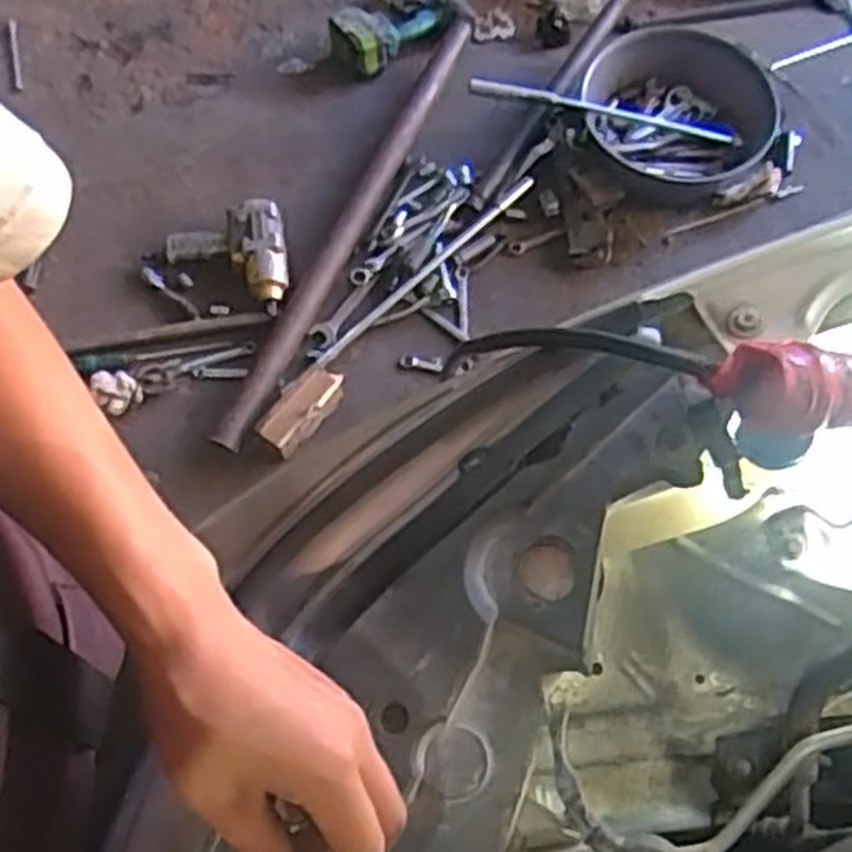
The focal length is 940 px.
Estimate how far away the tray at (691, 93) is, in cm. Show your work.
Endpoints: (574, 93), (779, 93)
Real size ≈ 36.8 cm
Size in the image = 779 - 574 = 205 px
Depth = focal length * real size / size in the image = 940 * 36.8 / 205 = 168.7 cm
